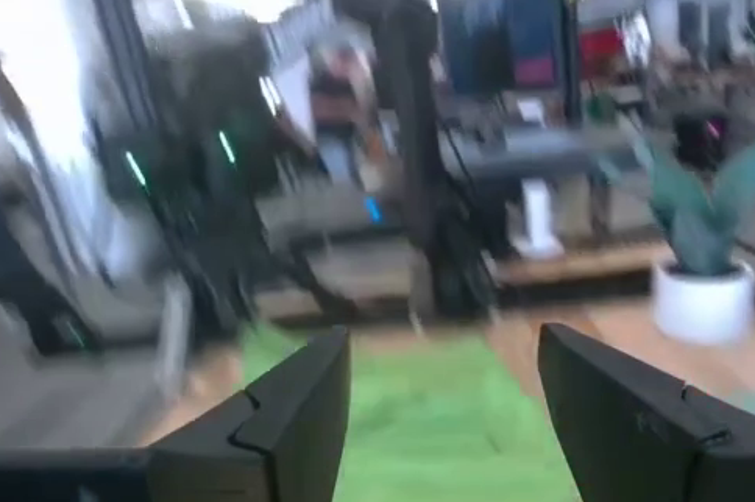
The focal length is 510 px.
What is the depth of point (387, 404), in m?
0.480
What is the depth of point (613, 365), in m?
0.082
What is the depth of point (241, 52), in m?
0.469
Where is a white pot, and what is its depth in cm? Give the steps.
Pixel: (704, 306)
Edge pixels: (703, 345), (704, 278)
Size in the image = √((704 - 703)² + (345 - 278)²) = 67 px
Actual size ≈ 7.1 cm
Depth = focal length × actual size / size in the image = 510 × 7.1 / 67 = 54.0 cm
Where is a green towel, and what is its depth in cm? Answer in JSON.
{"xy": [454, 468], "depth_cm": 39.9}
